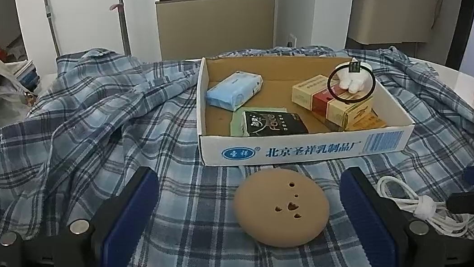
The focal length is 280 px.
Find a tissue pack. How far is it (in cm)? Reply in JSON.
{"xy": [234, 91], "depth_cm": 34.9}
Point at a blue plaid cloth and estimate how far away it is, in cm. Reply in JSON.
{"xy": [78, 107], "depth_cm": 31.5}
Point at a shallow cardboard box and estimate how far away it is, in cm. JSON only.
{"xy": [304, 148], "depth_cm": 26.7}
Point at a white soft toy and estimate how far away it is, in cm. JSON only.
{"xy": [351, 82], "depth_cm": 31.0}
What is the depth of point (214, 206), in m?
0.233
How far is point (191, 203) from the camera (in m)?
0.235
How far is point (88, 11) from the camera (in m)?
1.390
